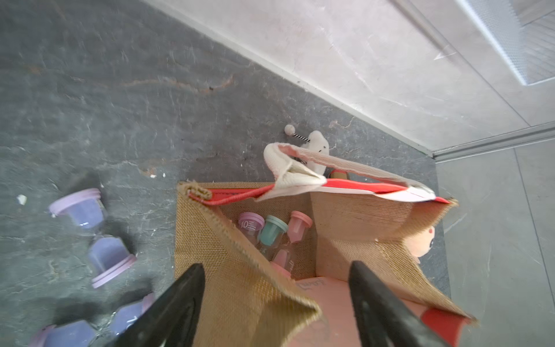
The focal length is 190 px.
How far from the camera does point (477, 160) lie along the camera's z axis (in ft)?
2.073

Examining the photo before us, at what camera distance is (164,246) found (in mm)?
278

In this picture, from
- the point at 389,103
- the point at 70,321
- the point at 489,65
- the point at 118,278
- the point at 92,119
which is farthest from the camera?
the point at 389,103

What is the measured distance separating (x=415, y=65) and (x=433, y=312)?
42.2 cm

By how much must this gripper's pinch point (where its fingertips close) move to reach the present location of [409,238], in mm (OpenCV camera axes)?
(125, 13, 87)

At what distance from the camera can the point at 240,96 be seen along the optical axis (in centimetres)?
38.4

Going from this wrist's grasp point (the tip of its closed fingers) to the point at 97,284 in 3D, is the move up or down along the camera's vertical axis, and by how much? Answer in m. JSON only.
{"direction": "down", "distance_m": 0.072}

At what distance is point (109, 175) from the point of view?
0.873 ft

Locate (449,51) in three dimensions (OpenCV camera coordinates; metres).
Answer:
(0.328, -0.204, 0.369)

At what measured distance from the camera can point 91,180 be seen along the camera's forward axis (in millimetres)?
256

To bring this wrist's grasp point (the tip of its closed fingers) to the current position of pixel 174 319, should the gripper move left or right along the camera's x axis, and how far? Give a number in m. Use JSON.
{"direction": "left", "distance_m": 0.037}

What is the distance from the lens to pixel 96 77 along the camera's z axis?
0.925ft

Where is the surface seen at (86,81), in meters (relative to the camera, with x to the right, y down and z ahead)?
(-0.270, -0.112, 0.276)

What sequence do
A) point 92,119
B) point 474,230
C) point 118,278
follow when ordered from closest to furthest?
1. point 118,278
2. point 92,119
3. point 474,230

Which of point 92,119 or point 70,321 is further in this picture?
point 92,119

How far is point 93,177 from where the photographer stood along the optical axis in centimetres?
25.8

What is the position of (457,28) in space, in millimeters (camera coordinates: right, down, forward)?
(310, -220, 332)

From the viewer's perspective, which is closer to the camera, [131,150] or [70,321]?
[70,321]

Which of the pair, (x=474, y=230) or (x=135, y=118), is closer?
(x=135, y=118)

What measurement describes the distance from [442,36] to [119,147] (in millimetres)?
561

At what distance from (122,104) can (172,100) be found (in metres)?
0.068

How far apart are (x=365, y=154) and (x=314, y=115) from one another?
0.182 metres

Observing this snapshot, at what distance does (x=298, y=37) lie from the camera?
1.246 ft

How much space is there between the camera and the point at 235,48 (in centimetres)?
39.9

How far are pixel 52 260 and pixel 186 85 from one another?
28.2cm

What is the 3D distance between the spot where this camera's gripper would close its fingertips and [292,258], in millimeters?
278

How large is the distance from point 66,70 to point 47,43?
4.0cm
